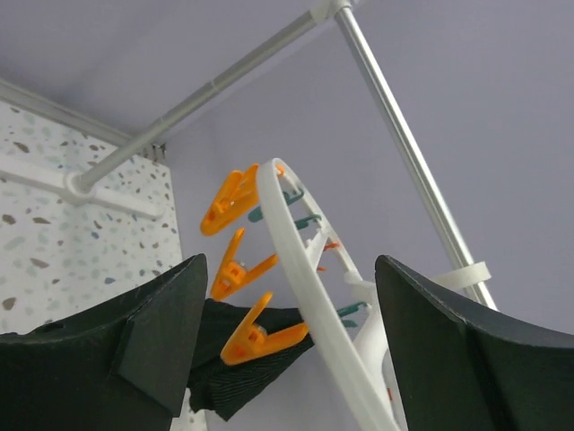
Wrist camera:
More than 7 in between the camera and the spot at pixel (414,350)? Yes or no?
No.
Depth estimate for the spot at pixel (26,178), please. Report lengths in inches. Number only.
22.3
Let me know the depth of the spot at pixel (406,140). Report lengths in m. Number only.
0.350
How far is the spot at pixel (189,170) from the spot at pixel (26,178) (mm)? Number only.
352
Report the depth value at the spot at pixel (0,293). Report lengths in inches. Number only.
19.3
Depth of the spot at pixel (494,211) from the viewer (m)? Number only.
0.519
